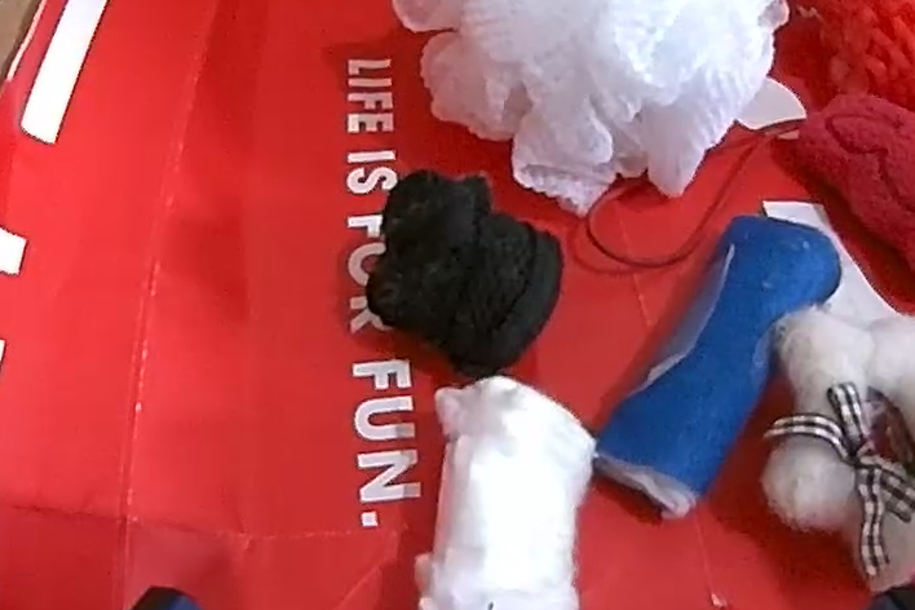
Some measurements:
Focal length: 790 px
- For the slowest grab of the blue roll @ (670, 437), should the gripper parked at the right or left edge of the picture be used?
- left
- Which way should the camera pan to push the blue roll out of the frame as quickly as possible: left or right?
- left
- Calling sorted(objects, key=lambda o: o.y) on pixel coordinates with y pointing down, which is last, the blue roll or the black knit?
- the blue roll
